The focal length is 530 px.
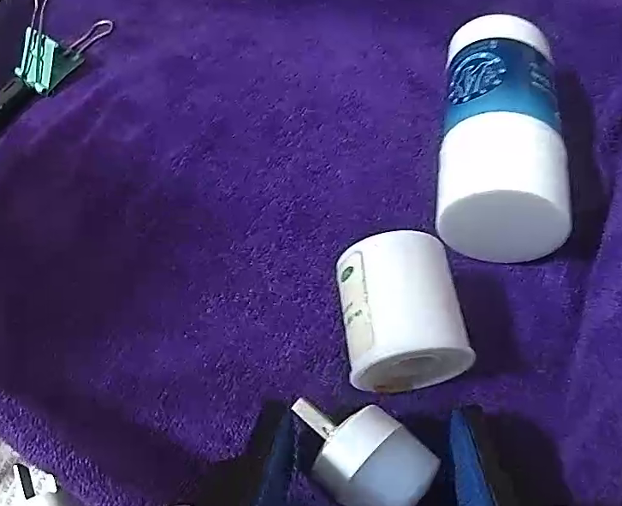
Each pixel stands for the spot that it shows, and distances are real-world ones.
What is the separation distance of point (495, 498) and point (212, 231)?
119 mm

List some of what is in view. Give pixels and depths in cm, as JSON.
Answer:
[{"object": "blue-and-white bottle", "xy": [503, 139], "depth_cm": 12.4}, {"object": "small white jar", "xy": [405, 310], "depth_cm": 11.3}, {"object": "teal binder clip", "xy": [47, 55], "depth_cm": 22.0}, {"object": "small white-and-silver plug", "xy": [374, 461], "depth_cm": 10.2}, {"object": "purple towel", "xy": [233, 183], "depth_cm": 17.6}]

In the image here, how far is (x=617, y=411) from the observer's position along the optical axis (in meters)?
0.092

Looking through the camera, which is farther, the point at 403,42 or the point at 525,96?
the point at 403,42

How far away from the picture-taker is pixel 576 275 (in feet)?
0.446

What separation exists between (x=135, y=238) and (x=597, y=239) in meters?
0.147

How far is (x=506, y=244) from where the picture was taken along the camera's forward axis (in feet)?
0.439

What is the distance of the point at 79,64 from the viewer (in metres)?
0.232

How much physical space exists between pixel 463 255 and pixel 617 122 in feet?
0.229

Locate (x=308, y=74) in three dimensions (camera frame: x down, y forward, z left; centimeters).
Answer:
(-7.0, 19.7, 0.2)

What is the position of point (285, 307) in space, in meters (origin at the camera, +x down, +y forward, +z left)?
(0.015, 0.150, 0.007)

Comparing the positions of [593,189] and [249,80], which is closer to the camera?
[593,189]

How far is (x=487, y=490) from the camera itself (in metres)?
0.082

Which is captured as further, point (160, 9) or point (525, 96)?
point (160, 9)

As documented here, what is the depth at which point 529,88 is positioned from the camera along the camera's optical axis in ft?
0.434

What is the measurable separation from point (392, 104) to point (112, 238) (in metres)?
0.108

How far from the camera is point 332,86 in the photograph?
7.54 inches

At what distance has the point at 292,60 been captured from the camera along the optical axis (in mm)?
204
